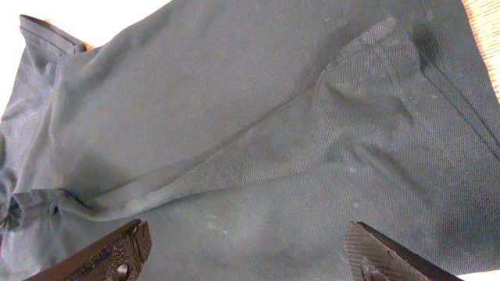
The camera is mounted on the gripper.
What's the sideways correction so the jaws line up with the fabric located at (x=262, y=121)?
right by 12 millimeters
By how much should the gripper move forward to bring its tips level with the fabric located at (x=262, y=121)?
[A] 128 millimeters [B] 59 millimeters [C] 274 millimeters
[A]
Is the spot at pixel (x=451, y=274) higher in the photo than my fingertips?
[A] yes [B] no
[B]
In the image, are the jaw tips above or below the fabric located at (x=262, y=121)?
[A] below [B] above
[A]
